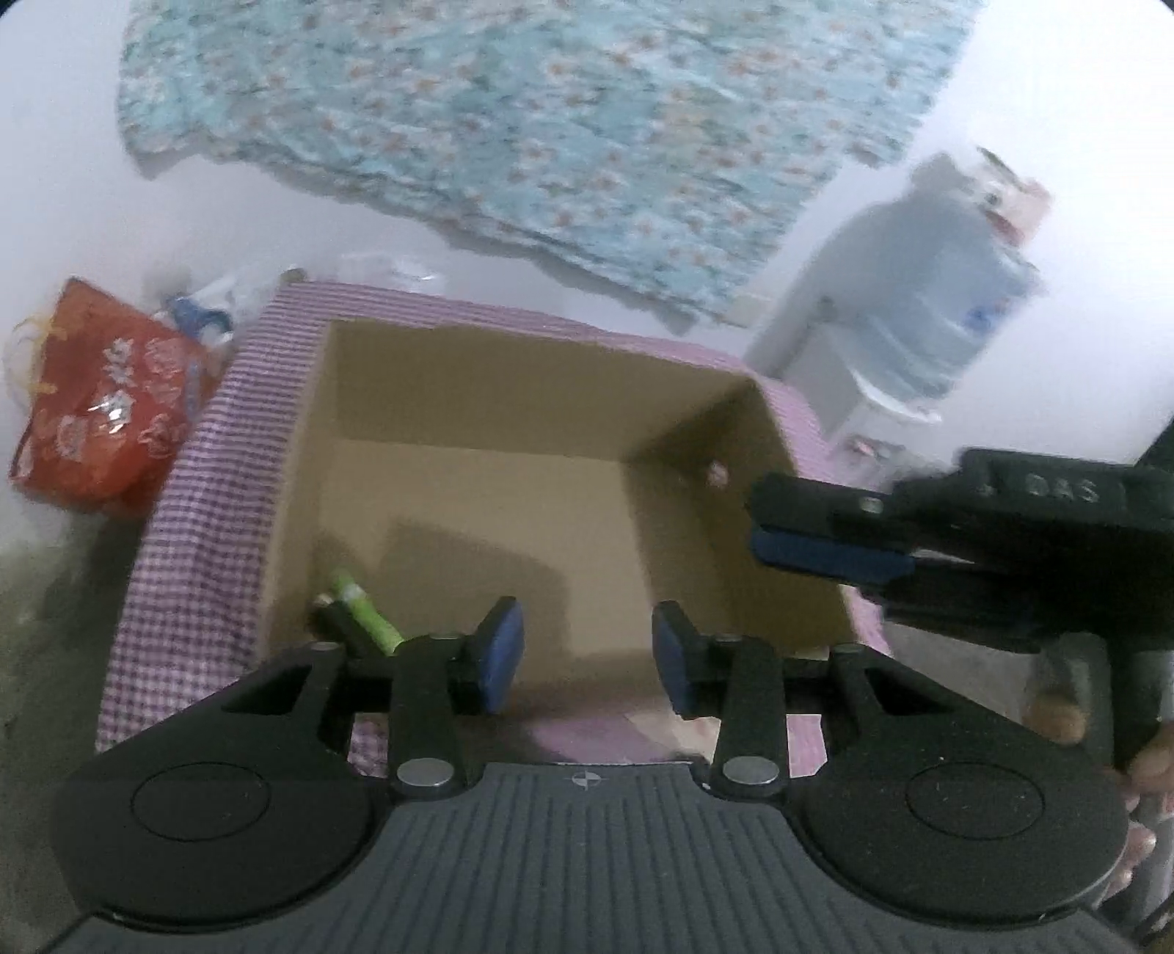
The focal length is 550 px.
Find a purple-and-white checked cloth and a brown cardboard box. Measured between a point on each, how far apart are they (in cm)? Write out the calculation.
Purple-and-white checked cloth: pixel (185, 641), depth ≈ 25.7 cm
Brown cardboard box: pixel (462, 468), depth ≈ 39.8 cm
Gap across the image ≈ 18.4 cm
Depth gap = 39.8 − 25.7 = 14.1 cm
Distance = √(gap across the image² + depth gap²) = √(18.4² + 14.1²) = 23.2 cm
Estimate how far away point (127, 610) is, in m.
0.249
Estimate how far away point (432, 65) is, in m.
0.621
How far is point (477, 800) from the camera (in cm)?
5.7
